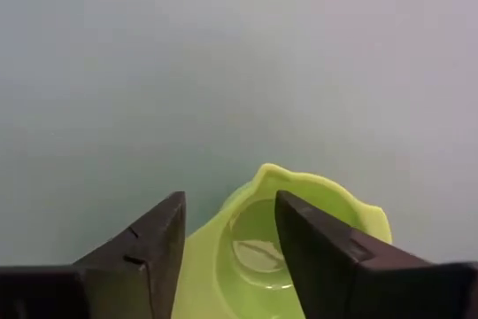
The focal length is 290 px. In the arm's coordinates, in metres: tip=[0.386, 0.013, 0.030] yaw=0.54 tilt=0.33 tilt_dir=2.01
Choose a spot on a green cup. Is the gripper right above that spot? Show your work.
Green cup: pixel (252, 226)
Where the gripper would land: (228, 193)
Error right in the picture ≈ 0.010 m
Error up in the picture ≈ -0.014 m
Picture right, in the arm's axes = (cos(yaw), sin(yaw)) = (cos(0.54), sin(0.54)) = (0.858, 0.514)
Picture up, in the arm's axes = (-sin(yaw), cos(yaw)) = (-0.514, 0.858)
Move = error right × picture right + error up × picture up = 0.010 × (0.858, 0.514) + (-0.014) × (-0.514, 0.858) = (0.016, -0.007) m
Target = tip + move = (0.386, 0.013) + (0.016, -0.007) = (0.402, 0.006) m
Distance to move = √(0.016² + (-0.007)²) = 0.017 m
Lined up (within 0.02 m)? 0.017 < 0.02, so yes
